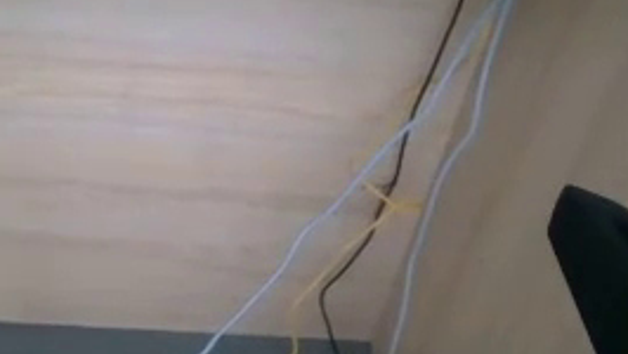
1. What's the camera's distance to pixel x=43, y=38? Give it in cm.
91.0 cm.
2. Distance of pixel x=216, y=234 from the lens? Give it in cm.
114.6 cm.
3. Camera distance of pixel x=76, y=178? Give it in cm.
105.3 cm.
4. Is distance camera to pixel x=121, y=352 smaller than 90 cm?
No.
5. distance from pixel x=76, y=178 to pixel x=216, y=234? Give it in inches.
8.7 in.
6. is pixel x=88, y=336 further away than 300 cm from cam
No.
